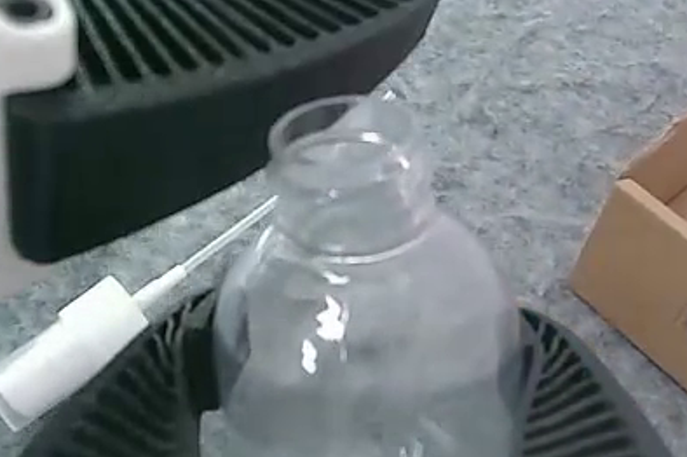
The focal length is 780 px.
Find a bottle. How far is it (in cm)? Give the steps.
Location: (367, 320)
Opposite edges: (215, 334), (518, 334)
Size in the image = 518 − 215 = 303 px
Actual size ≈ 4.4 cm
Distance = focal length × actual size / size in the image = 780 × 4.4 / 303 = 11.3 cm
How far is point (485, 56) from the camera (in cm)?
33.1
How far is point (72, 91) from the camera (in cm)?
7.7
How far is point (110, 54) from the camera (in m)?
0.09
